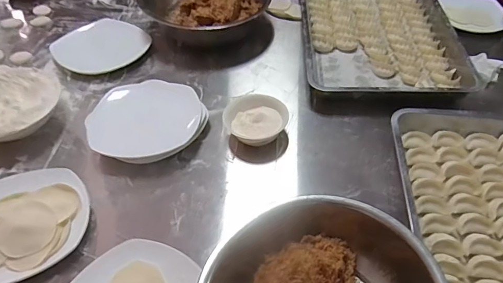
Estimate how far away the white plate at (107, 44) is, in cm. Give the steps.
Edges: (56, 63), (144, 31)
Physical span ≈ 20.0 cm
Apparent span = sqrt((144 - 56)^2 + (63 - 31)^2) = 94 px
Focal length ≈ 370 px
Depth = focal length * physical span / apparent span = 370 * 20.0 / 94 = 78.7 cm
